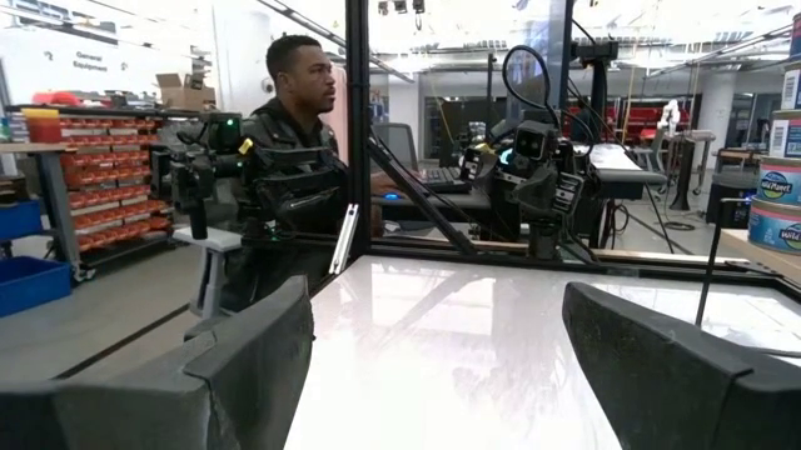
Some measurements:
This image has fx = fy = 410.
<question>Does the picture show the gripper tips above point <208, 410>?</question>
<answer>yes</answer>
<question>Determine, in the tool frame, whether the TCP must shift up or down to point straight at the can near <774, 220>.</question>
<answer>down</answer>
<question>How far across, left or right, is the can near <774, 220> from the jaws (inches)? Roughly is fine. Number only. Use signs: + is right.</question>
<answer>13</answer>
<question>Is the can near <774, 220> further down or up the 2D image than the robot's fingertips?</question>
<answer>up</answer>
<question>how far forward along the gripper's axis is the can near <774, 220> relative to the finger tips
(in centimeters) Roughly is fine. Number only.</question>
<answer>26</answer>
